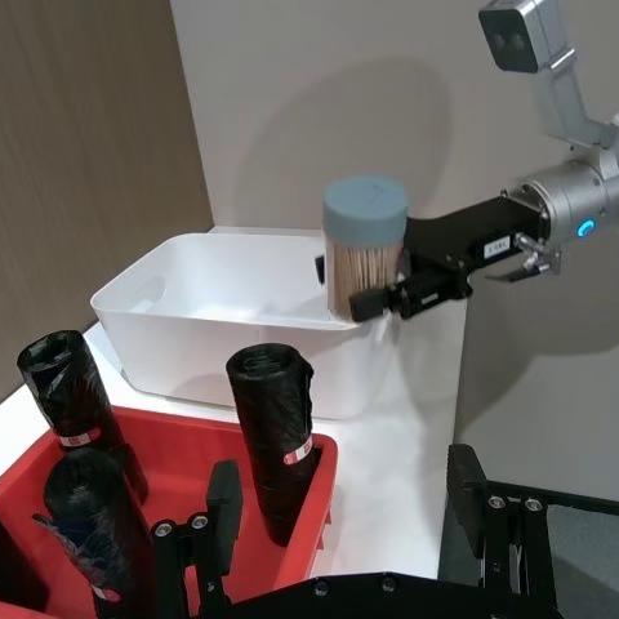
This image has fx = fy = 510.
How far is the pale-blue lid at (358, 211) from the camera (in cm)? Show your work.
Physical span ≈ 4.8 cm
Opposite edges: (324, 211), (406, 211)
Span in pixels = 406 − 324 = 82 px
Depth = focal length × physical span ÷ span in pixels = 510 × 4.8 ÷ 82 = 29.9 cm
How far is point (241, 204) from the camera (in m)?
0.957
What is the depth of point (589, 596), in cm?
98.7
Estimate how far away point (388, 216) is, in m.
0.286
